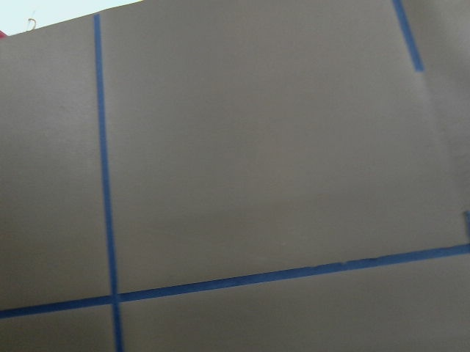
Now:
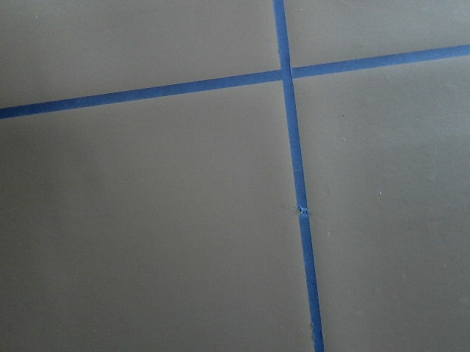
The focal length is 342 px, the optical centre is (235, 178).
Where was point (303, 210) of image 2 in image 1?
out of view
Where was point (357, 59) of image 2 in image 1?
[168, 286]
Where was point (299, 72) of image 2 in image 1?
[123, 296]
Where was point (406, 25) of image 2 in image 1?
[207, 258]
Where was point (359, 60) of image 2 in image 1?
[170, 287]
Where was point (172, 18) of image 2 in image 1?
[38, 255]
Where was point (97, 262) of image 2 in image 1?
out of view
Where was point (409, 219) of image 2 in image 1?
out of view
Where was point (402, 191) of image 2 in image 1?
out of view
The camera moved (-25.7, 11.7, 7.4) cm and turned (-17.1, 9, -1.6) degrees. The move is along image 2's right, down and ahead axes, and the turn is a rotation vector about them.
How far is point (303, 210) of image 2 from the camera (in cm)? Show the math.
Same point in image 1: out of view, so can't triangulate
Depth by eye ≈ 33.7 cm
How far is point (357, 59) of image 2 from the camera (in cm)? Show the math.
Same point in image 1: (168, 286)
Lens distortion: small
Corrected for the turn = (168, 286) rotated by (17.1, -9, 1.6) degrees = (113, 180)
Shift in x = 113 - 357 = -244 px
Pixels from centre = 113 - 235 = -122 px
Depth = (focal length * move right - pixels from centre * move ahead) / shift = (342 * (-25.7) - (-122) * 7.4) / (-244) = (-8789.4 - (-902.8)) / (-244) = -7886.6 / (-244) = 32.3 cm
